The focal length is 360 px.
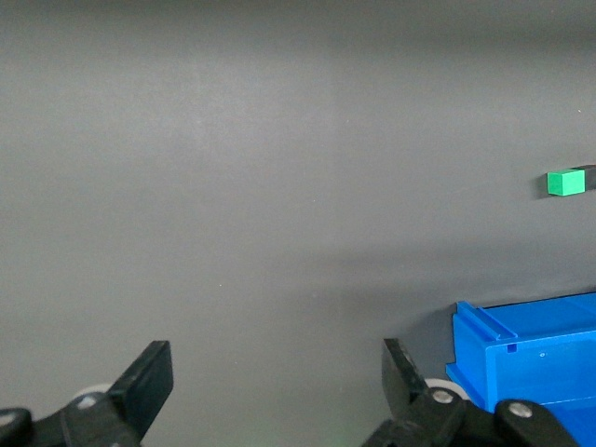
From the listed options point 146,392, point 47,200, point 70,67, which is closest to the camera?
point 146,392

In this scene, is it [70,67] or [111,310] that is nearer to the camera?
[70,67]

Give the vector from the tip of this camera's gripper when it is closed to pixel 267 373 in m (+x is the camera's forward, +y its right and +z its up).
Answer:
(0.479, -0.049, -0.200)

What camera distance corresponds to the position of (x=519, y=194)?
59.4 centimetres

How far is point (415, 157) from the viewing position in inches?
22.86

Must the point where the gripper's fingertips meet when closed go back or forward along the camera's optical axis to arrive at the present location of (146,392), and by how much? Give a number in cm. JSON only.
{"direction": "back", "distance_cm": 3.7}

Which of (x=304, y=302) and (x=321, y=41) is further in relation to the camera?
(x=304, y=302)

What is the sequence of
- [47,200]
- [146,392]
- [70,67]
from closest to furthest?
1. [146,392]
2. [70,67]
3. [47,200]

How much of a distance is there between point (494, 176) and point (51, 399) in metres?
0.863

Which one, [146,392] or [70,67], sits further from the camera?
[70,67]

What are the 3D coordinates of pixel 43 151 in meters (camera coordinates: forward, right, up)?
(0.568, -0.409, 0.121)

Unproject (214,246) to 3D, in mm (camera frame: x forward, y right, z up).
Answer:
(601, -143, -31)

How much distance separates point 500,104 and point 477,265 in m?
0.265

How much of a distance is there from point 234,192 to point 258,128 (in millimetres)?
108

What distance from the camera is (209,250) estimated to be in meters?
0.602

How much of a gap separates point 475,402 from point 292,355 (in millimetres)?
300

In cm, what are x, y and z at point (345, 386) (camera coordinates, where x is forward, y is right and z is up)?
(65.1, 8.0, -28.7)

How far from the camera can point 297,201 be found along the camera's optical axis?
0.590 meters

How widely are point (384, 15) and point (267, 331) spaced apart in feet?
1.776

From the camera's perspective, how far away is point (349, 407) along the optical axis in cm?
65.8

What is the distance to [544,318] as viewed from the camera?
55.2 cm

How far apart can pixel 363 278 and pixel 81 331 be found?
0.498m

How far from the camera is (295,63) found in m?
0.552

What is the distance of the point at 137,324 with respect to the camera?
0.623 metres

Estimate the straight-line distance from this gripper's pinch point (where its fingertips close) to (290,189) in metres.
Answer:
0.440

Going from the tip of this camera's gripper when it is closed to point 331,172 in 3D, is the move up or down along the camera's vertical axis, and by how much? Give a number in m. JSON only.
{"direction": "up", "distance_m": 0.150}

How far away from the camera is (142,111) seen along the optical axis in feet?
1.837
